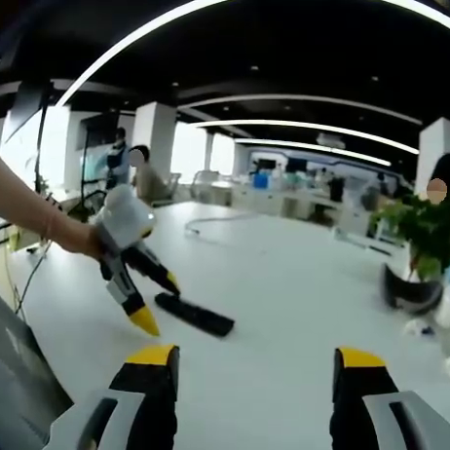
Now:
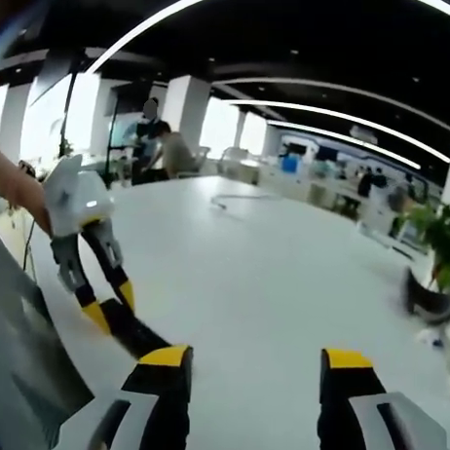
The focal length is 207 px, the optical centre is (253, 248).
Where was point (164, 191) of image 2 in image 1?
hidden
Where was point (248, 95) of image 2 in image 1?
[214, 116]
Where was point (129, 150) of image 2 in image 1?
[102, 183]
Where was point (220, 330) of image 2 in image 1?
[207, 350]
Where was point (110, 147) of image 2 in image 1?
[84, 181]
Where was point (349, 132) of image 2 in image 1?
[316, 141]
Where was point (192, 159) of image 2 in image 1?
[164, 186]
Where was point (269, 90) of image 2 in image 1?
[234, 108]
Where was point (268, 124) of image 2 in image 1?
[236, 142]
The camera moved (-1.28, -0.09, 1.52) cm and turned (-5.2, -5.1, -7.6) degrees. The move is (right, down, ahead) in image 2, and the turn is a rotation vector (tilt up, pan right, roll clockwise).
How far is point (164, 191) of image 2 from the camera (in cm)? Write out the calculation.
Same point in image 1: hidden, so can't triangulate
Depth ≈ 80.3 cm
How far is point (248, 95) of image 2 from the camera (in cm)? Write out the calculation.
Same point in image 1: (214, 116)
Lens distortion: too large to triangulate
Depth ≈ 387.3 cm
